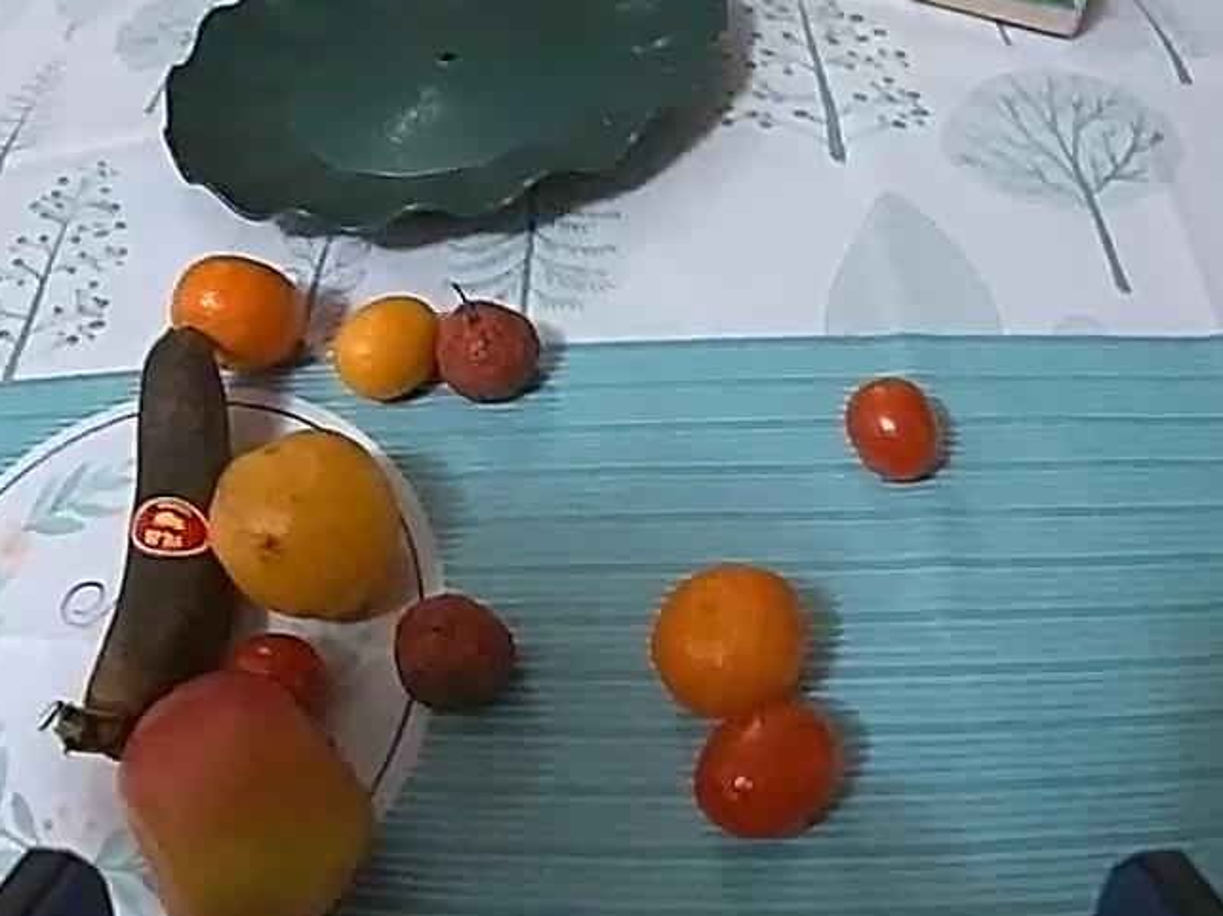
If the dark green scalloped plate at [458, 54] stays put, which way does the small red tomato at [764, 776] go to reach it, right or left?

left

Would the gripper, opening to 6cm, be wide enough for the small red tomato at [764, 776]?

Yes.

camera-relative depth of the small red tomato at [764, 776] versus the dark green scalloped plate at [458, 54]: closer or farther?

closer

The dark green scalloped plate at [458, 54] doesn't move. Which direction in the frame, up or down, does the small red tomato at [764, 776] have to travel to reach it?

up

